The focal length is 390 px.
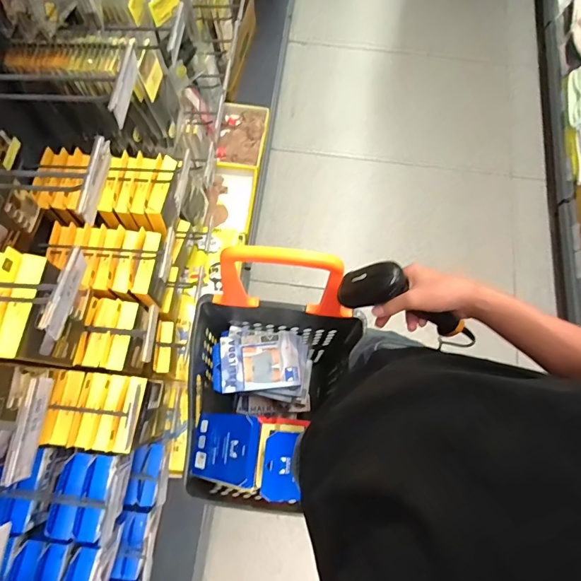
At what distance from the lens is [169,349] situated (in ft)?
3.35

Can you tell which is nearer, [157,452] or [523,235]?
[157,452]

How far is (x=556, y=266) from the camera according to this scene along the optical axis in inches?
57.94

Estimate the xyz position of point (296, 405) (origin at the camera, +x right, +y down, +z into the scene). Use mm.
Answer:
(18, 350, 1204)

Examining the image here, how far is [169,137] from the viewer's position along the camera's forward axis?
0.88 metres

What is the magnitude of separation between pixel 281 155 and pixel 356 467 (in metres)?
1.46

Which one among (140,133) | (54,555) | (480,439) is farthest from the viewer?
(140,133)

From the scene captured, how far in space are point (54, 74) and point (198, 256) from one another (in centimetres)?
70.0

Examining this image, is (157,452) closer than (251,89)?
Yes

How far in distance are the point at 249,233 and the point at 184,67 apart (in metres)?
0.58

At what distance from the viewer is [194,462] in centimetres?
90.3

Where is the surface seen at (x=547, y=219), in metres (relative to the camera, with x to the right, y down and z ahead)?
(1.004, -0.278, 1.542)

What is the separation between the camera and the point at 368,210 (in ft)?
5.66

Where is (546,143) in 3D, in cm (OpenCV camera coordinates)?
(104.3, -60.0, 160.6)

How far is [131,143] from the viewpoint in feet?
2.98

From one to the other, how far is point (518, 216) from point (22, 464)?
5.779 feet

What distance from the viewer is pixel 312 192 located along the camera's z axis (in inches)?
66.48

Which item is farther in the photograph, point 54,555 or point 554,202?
point 554,202

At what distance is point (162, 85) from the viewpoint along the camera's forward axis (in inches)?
31.64

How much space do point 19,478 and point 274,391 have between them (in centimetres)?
65.4

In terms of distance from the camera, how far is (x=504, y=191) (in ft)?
5.41

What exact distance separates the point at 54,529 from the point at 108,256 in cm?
48.3

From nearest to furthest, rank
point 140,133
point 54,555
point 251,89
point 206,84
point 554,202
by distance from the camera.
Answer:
1. point 54,555
2. point 140,133
3. point 206,84
4. point 554,202
5. point 251,89
